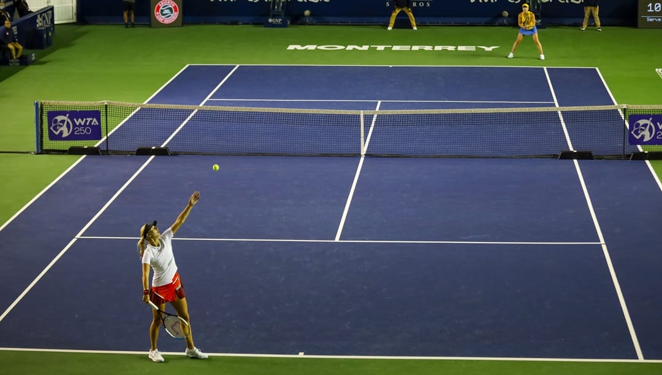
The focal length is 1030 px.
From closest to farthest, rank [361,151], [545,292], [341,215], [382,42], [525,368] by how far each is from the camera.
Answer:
[525,368], [545,292], [341,215], [361,151], [382,42]

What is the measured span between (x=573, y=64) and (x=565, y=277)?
55.3 ft

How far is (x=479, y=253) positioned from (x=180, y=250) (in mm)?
4958

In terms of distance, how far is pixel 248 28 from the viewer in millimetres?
38094

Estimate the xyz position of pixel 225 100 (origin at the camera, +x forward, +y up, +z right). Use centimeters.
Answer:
(2762, 231, -281)

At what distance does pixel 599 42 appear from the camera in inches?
1369

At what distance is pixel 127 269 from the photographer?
53.9ft

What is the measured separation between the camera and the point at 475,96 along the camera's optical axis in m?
27.7

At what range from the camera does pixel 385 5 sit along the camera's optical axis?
38.2 m

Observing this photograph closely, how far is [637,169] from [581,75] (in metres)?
8.96

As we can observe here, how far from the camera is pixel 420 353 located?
13430mm

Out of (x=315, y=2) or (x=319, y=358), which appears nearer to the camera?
(x=319, y=358)

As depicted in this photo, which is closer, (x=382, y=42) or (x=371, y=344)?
(x=371, y=344)

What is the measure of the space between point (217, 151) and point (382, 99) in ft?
20.0

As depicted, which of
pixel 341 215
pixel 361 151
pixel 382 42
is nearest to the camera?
pixel 341 215

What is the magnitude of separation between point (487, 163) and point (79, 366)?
37.7 feet

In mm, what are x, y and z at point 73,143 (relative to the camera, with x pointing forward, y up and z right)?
(23641, 996, -5884)

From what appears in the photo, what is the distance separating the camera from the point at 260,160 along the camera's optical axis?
73.8ft

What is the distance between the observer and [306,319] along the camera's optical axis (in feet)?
47.5

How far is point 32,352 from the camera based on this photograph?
13.6m

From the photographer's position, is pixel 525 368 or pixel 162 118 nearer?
pixel 525 368

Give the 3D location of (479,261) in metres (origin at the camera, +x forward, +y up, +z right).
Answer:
(16.59, -1.18, 2.38)

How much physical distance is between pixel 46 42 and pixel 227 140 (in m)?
13.2
